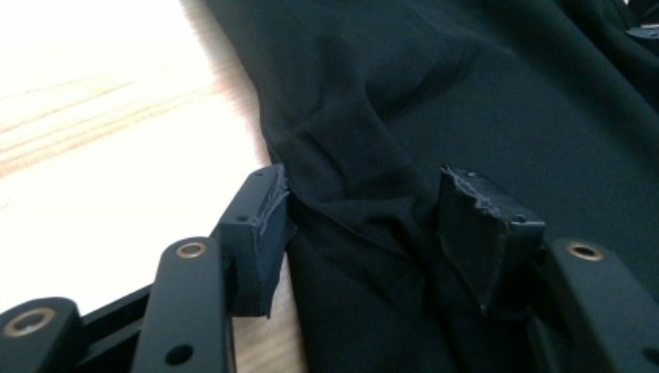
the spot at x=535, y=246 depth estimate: 7 centimeters.
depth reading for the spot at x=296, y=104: 11 centimeters.
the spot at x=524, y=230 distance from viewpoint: 7 centimeters.
